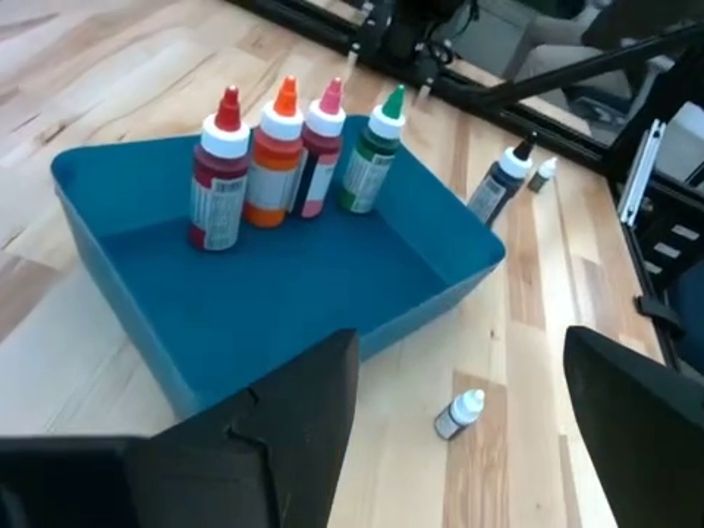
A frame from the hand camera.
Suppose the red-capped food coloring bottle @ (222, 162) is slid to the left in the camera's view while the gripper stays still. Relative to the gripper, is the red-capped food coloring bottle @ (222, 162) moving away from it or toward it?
Away from it
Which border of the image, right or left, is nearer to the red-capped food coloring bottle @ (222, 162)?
Left
